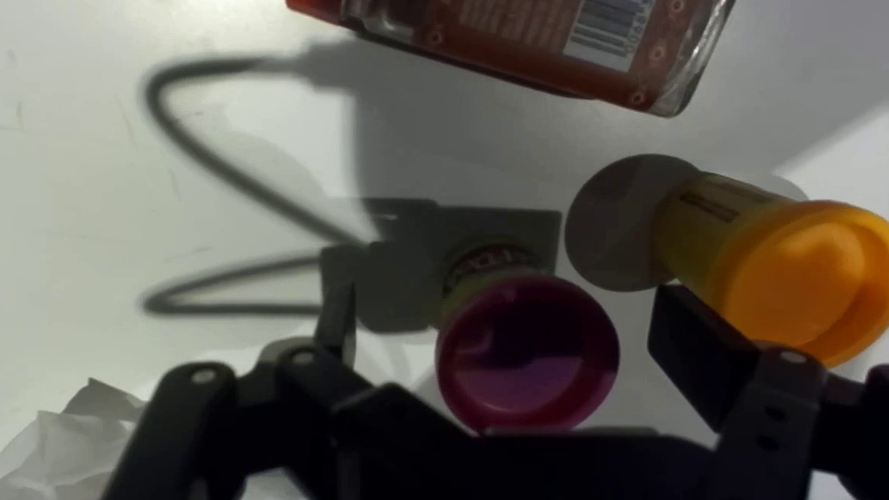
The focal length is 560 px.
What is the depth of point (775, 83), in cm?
18.6
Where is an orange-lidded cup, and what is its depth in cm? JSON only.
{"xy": [801, 273], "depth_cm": 15.6}
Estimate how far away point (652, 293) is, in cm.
21.5
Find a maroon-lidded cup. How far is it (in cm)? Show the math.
Location: (530, 354)
Edge pixels: (436, 348), (619, 344)
Size in the image = sqrt((619 - 436)**2 + (348 - 344)**2) = 183 px
Actual size ~ 5.3 cm
Depth = focal length * actual size / size in the image = 560 * 5.3 / 183 = 16.2 cm
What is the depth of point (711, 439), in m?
0.245
